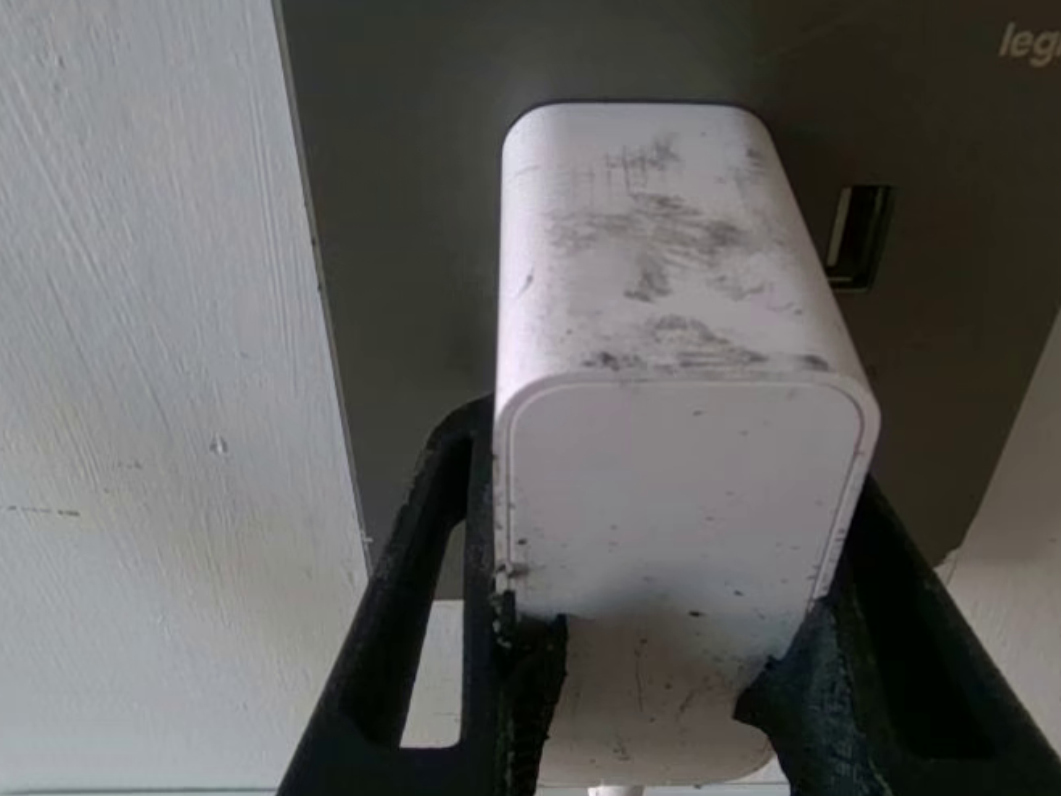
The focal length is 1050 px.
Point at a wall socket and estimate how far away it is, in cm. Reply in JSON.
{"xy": [941, 74], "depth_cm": 10.4}
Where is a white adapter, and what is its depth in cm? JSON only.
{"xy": [683, 400], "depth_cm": 8.1}
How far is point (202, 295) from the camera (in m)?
0.131
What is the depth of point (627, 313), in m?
0.085
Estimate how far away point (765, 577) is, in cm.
9.4
